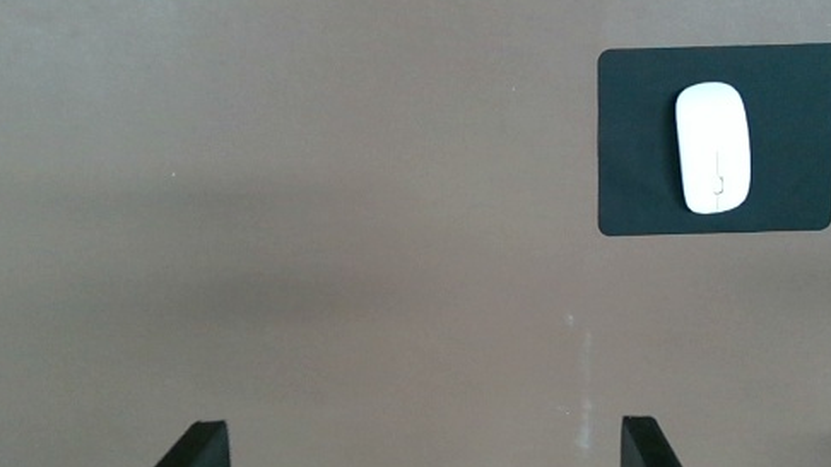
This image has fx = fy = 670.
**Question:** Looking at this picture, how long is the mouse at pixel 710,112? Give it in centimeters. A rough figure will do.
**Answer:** 11 cm

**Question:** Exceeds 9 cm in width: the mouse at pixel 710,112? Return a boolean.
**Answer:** false

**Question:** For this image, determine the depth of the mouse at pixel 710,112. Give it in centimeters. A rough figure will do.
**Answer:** 55 cm

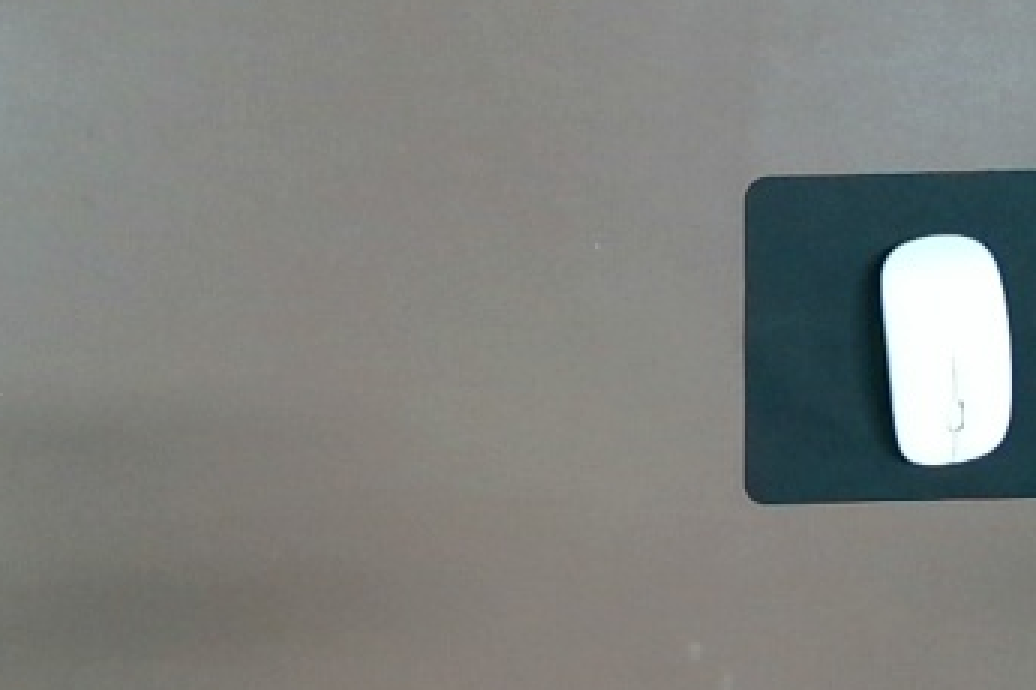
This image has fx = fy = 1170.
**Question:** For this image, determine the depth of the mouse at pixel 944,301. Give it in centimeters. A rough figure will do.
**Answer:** 55 cm

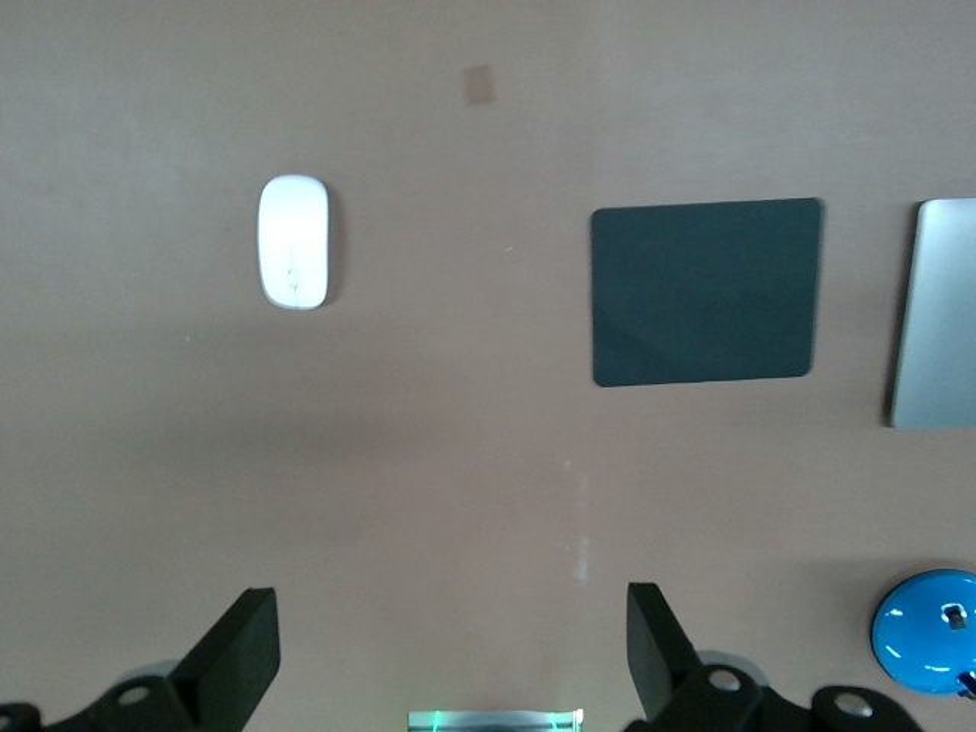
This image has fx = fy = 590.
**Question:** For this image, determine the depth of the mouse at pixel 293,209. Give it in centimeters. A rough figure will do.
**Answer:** 50 cm

